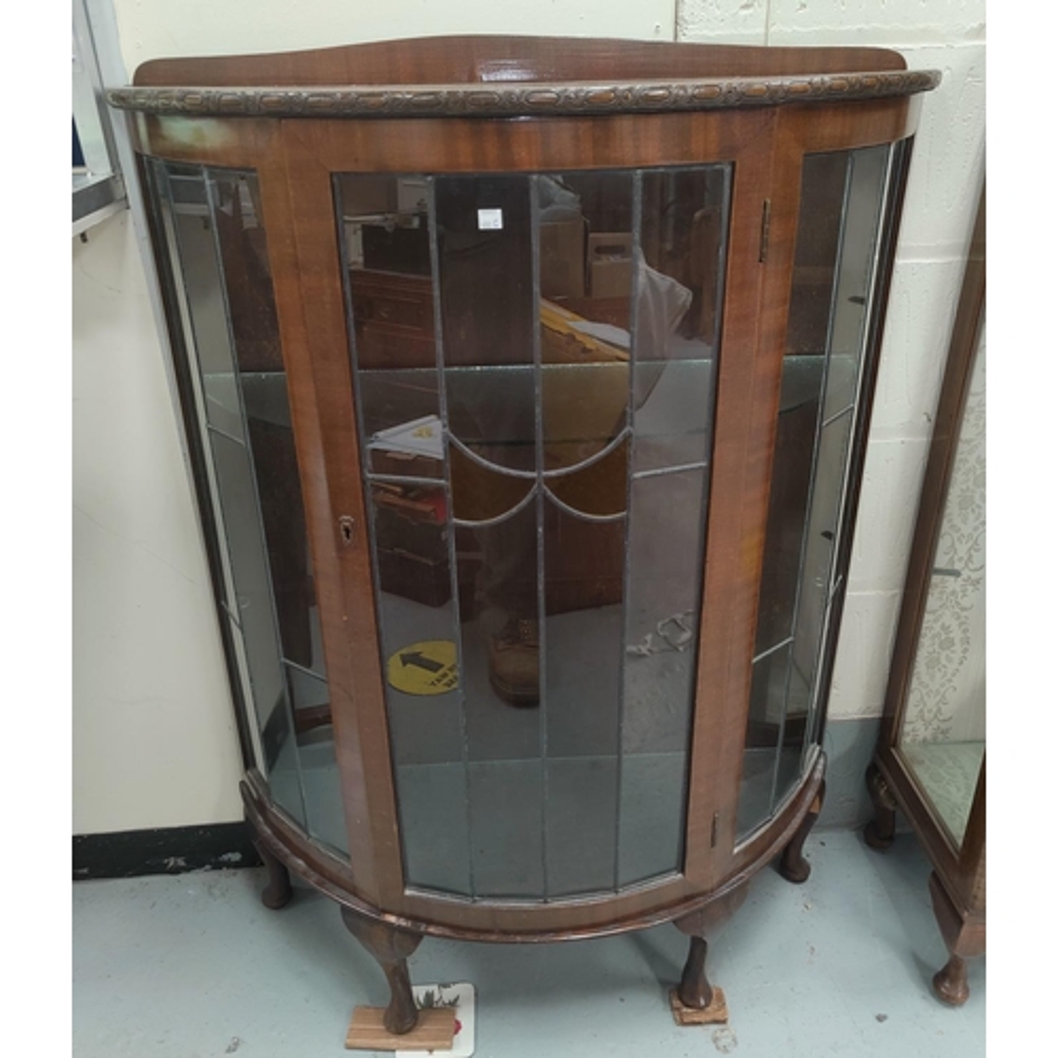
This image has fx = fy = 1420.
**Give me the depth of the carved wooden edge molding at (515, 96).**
Close to 59.9 inches.

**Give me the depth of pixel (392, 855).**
Close to 78.2 inches.

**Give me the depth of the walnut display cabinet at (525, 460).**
Close to 68.2 inches.

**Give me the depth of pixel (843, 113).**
Close to 65.2 inches.

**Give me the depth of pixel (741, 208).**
Close to 63.9 inches.

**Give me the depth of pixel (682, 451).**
Close to 69.0 inches.

